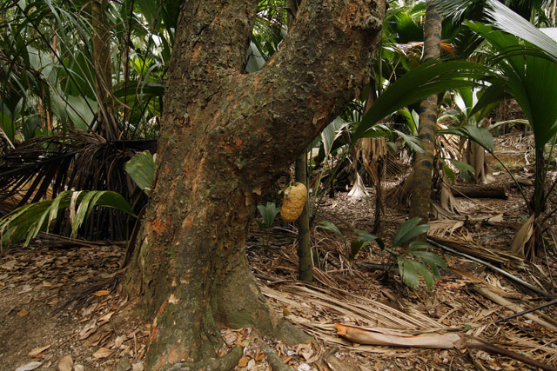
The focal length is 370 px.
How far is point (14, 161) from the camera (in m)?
3.252
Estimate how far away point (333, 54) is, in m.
1.976
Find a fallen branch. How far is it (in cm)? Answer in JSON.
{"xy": [493, 268], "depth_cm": 420.0}
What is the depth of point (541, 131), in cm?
409.1
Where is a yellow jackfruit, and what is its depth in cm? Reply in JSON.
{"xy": [293, 202], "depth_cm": 253.7}
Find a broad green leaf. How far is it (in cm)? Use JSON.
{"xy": [421, 89], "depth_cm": 303.5}
